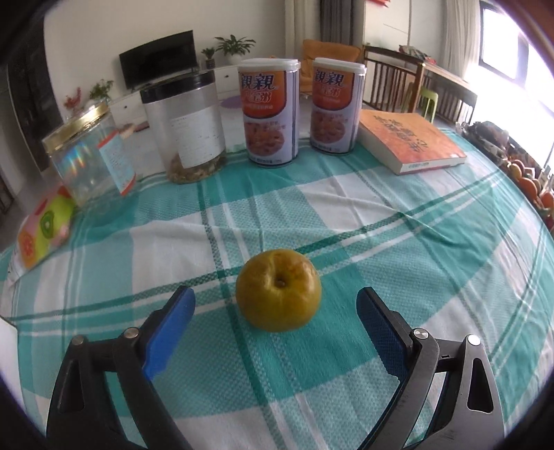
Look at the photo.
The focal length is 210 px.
[request] Would you say the point at (135, 320) or the point at (410, 205) is farther from the camera? Tell me briefly.
[reply] The point at (410, 205), by depth.
[request] What's the distance between the point at (319, 107) and the point at (228, 366)? Tell me briefly.
[reply] Approximately 26.6 cm.
[request] what depth is the point at (319, 107) at
Tell me briefly.
[reply] Its depth is about 22.0 cm.
[request] If I'm looking through this camera, how far away is the point at (228, 366)? Tell me briefly.
[reply] Looks like 11.0 cm.
[request] What's the camera's distance to the point at (378, 257)? Tell me briefly.
[reply] Maybe 15.7 cm.
